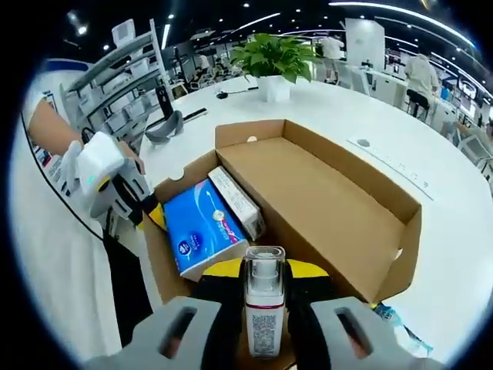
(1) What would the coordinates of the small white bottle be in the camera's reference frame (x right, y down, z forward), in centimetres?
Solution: 0.3, 5.8, 8.7
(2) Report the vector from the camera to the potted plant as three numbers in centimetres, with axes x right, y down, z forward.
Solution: 5.8, -49.2, 47.3
